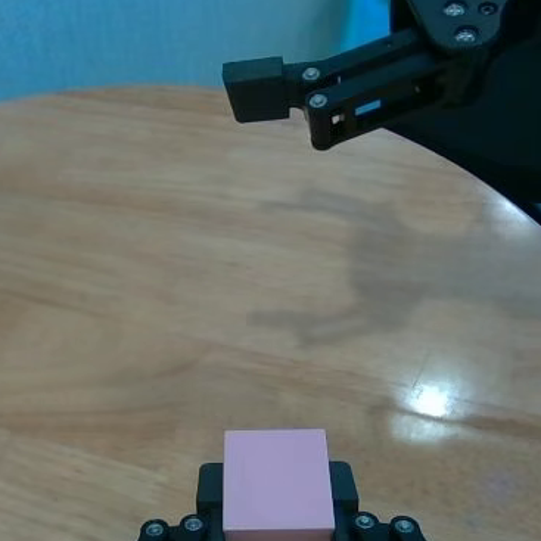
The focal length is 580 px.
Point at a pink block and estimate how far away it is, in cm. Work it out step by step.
Position in the image: (277, 482)
Edges: (224, 496), (330, 496)
Span in the image = 330 - 224 = 106 px
Physical span ~ 2.8 cm
Distance from the camera = focal length * physical span / span in the image = 580 * 2.8 / 106 = 15.3 cm
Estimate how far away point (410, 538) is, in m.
0.136
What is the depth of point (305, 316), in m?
0.314
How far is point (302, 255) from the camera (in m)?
0.341
